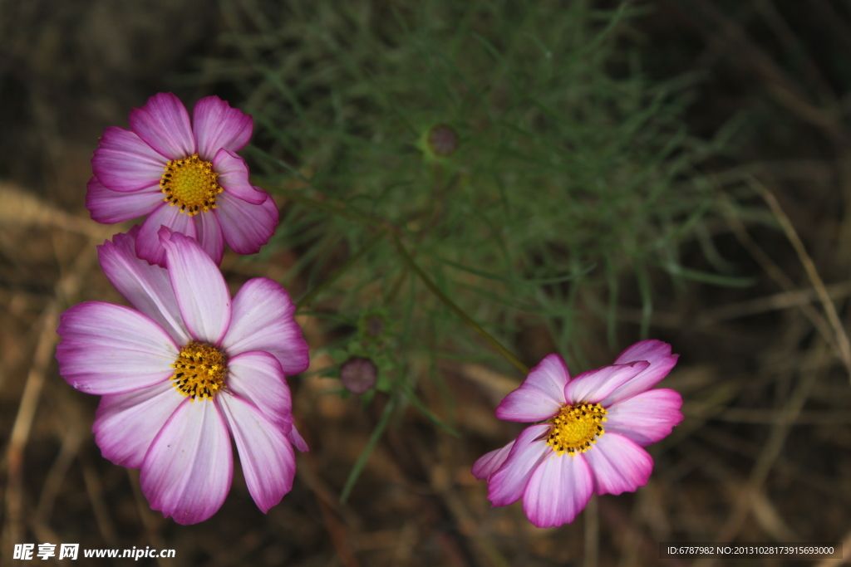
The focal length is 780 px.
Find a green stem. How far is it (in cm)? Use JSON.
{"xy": [458, 310], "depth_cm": 20.6}
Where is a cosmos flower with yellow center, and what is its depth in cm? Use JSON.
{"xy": [181, 178], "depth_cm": 20.4}
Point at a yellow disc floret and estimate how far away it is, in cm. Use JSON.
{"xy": [189, 184], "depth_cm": 20.3}
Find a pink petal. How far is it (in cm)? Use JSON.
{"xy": [189, 464], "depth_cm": 20.7}
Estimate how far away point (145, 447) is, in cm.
20.7
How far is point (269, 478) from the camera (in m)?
0.20
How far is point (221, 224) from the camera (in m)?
0.21
